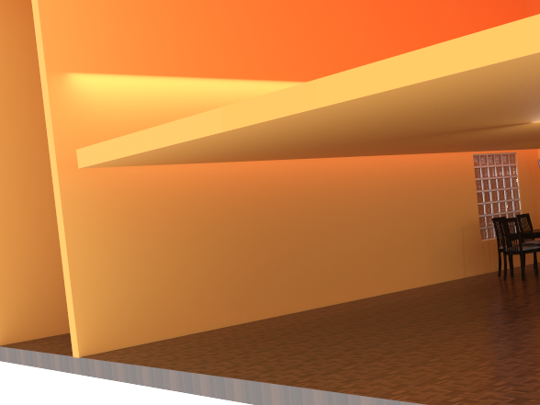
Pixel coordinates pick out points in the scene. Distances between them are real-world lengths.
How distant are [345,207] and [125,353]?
3565 mm

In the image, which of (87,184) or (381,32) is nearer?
(87,184)

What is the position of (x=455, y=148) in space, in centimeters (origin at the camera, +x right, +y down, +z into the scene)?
(223, -65, 984)

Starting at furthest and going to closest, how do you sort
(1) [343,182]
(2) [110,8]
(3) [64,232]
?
(1) [343,182] > (2) [110,8] > (3) [64,232]

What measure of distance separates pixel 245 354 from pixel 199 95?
10.3 ft

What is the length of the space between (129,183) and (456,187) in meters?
5.15

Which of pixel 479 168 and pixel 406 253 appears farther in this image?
pixel 479 168

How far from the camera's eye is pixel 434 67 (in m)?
4.17

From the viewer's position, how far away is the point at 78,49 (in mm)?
7838

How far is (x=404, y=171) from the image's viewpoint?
10653mm

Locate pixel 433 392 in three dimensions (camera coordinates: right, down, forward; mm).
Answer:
(943, 1093, 4611)

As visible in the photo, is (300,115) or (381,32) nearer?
(300,115)

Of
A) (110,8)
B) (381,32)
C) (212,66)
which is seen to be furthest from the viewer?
(381,32)

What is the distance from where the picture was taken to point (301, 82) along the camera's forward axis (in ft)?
31.6

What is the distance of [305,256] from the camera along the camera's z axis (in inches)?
371

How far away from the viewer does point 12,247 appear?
367 inches

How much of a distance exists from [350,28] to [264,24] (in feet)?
4.56

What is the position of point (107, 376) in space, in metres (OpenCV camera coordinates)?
(-1.43, 1.53, 7.14)

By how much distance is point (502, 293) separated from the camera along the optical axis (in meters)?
9.01

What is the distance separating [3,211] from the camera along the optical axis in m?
9.30

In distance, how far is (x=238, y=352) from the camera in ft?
22.5

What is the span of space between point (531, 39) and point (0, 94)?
7099mm

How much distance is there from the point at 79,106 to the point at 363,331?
11.1ft
